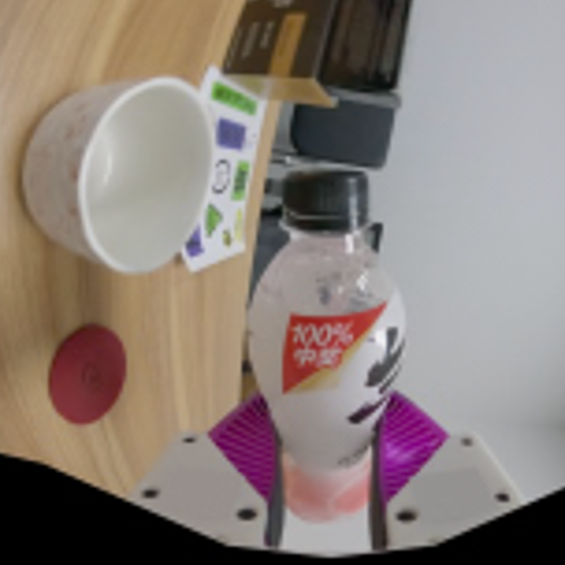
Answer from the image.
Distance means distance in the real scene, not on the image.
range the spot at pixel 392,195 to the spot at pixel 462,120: 0.49 m
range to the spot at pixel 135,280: 0.26 m
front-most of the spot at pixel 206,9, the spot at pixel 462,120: the spot at pixel 206,9
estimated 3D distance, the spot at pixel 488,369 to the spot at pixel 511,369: 0.14 m
